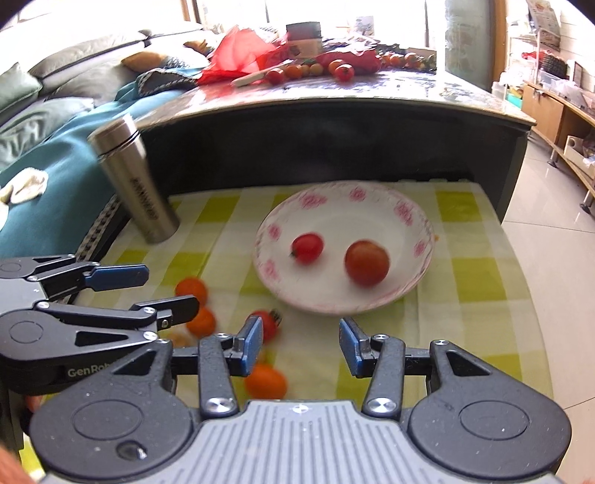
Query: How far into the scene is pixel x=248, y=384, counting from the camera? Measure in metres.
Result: I'd say 0.195 metres.
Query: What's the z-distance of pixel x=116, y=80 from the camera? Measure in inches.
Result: Estimated at 32.5 inches.
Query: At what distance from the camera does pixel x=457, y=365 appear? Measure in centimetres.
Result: Around 7.4 centimetres.
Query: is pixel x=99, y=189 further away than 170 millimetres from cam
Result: yes
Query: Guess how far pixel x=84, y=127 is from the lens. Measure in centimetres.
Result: 34.7 centimetres from the camera.
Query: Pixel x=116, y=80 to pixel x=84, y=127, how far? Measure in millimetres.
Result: Straight line: 831 millimetres.
